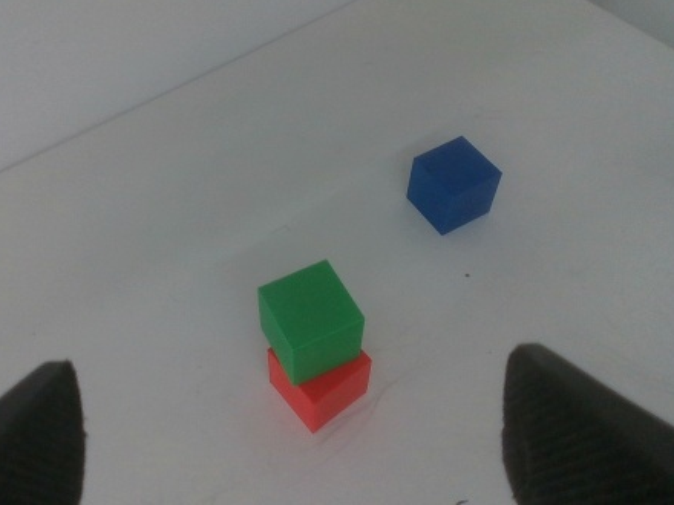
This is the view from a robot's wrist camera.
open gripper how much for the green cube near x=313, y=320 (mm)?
58
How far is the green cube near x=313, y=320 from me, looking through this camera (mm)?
416
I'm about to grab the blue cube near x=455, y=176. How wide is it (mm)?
70
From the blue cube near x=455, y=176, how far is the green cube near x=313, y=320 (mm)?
208
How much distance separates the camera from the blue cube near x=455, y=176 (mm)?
555
